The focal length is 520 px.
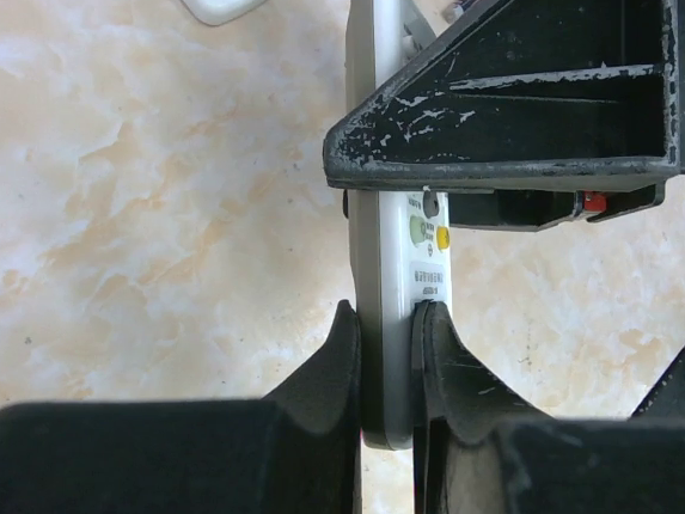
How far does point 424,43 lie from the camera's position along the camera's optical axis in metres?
0.145

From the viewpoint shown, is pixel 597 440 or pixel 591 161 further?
pixel 591 161

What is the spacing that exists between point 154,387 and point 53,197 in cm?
9.1

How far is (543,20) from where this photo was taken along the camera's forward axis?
12.3 cm

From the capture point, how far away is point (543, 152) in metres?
0.120

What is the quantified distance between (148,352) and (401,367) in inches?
5.79

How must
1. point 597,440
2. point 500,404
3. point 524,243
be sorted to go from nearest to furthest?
1. point 597,440
2. point 500,404
3. point 524,243

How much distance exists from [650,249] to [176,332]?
14.64 inches

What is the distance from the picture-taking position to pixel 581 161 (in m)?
0.111

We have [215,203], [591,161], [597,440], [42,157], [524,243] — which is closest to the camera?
[597,440]

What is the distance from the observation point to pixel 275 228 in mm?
270

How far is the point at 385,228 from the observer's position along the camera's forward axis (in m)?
0.131

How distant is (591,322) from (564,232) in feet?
0.224

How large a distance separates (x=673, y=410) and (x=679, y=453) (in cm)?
43.7

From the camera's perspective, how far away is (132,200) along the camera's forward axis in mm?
244

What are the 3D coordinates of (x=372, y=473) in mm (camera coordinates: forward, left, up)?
(270, -16, -113)

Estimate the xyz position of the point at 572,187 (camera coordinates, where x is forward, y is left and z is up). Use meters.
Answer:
(0.123, -0.057, 0.018)

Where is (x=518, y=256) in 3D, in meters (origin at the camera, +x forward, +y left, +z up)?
(0.339, -0.119, 0.000)

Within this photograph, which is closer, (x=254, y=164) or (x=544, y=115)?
(x=544, y=115)

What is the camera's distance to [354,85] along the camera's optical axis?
0.451 feet

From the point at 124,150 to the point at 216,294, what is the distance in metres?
0.078

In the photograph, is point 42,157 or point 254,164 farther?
point 254,164

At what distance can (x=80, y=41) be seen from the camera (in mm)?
246
